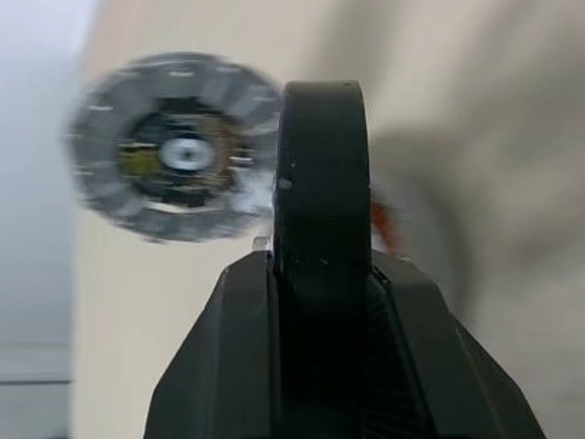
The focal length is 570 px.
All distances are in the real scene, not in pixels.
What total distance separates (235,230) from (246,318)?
17.8 cm

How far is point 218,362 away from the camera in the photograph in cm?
6.6

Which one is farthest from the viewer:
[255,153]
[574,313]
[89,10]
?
[89,10]

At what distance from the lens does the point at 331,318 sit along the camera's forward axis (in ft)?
0.264

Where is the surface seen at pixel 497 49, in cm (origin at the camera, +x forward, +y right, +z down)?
(18.8, 6.6, -5.5)

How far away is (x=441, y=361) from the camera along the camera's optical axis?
0.068 m

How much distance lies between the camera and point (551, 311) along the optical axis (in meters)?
0.163

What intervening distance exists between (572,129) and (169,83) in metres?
0.126

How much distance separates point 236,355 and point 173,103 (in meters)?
0.152

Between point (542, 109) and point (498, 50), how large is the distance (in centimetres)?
2.8

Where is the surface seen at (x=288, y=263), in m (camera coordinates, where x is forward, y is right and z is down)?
(0.080, -0.001, 0.006)

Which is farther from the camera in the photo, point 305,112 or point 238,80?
point 238,80

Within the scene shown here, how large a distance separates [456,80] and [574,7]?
4.4 centimetres

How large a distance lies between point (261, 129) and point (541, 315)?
0.112m

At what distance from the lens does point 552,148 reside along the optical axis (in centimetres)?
16.8

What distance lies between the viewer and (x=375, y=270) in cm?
8.4

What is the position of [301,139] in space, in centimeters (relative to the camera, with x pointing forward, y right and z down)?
(8.8, 0.1, -1.2)

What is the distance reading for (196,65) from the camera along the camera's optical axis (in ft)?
0.620

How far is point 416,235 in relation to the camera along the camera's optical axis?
183 mm

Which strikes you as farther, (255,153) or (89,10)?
(89,10)

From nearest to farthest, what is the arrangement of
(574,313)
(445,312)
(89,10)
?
(445,312) < (574,313) < (89,10)

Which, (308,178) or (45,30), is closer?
(308,178)

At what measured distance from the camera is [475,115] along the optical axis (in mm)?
193
